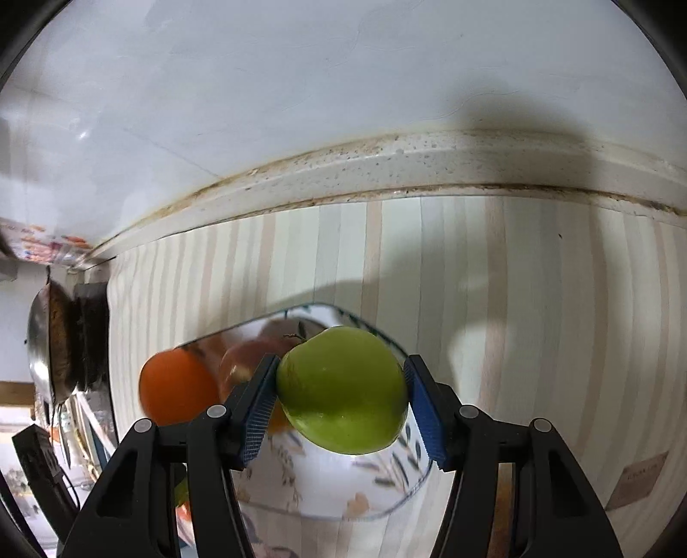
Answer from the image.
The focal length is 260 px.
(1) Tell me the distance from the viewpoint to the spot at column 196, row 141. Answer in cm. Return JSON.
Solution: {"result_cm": 13.3}
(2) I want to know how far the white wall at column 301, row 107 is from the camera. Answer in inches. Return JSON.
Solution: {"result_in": 4.4}
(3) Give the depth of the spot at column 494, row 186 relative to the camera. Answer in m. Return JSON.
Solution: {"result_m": 0.143}
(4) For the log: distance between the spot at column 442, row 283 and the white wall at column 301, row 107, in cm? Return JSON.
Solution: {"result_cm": 12.7}
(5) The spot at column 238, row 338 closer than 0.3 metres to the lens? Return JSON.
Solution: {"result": true}
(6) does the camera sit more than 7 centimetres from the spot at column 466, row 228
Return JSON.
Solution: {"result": true}
